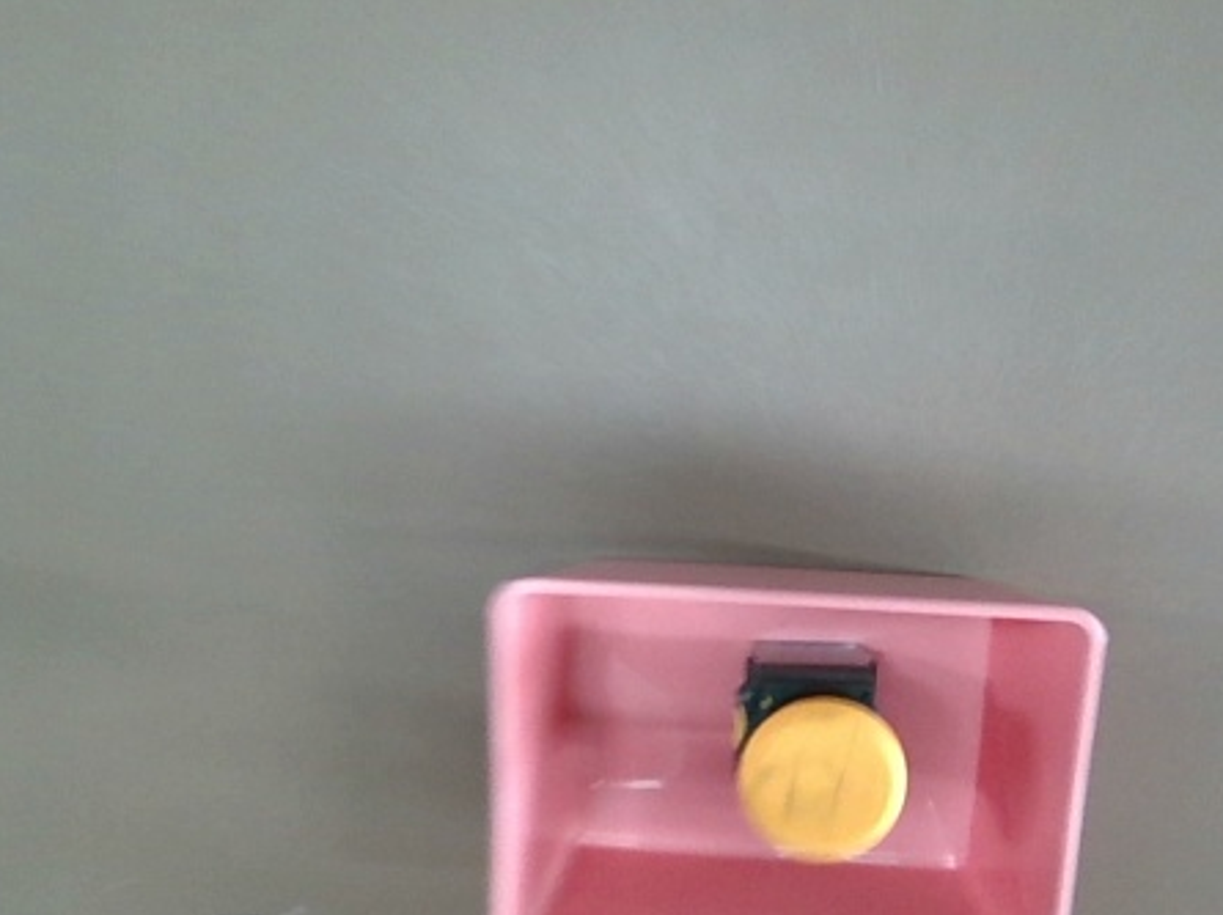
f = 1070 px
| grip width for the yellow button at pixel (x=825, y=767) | 3.9 centimetres |
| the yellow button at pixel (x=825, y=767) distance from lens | 25.1 centimetres |
